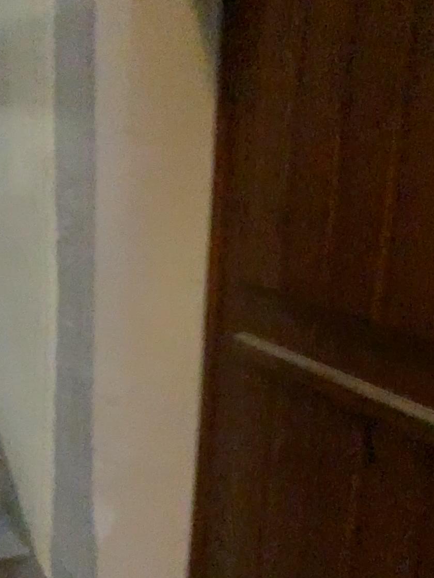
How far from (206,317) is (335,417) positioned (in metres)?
0.51

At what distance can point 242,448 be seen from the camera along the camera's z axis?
1.72 m

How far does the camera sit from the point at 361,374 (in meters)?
1.38

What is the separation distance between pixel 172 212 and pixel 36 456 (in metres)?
0.86

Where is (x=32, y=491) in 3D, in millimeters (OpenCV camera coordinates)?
(-517, 567, 2290)

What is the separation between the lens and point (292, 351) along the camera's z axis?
1.56 meters

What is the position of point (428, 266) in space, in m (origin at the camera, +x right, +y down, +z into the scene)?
(0.31, -0.03, 1.23)

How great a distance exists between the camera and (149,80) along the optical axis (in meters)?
1.74

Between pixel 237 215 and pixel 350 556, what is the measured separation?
727mm

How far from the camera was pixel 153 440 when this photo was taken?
6.16ft

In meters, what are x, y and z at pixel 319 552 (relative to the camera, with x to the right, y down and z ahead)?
(0.19, 0.48, 1.47)

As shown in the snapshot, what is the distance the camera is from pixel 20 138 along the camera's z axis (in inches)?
85.5

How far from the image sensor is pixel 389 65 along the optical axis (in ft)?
4.26

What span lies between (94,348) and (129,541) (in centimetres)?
47

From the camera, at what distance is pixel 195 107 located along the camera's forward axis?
1800 millimetres

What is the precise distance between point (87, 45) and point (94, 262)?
45 centimetres

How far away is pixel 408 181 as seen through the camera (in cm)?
126
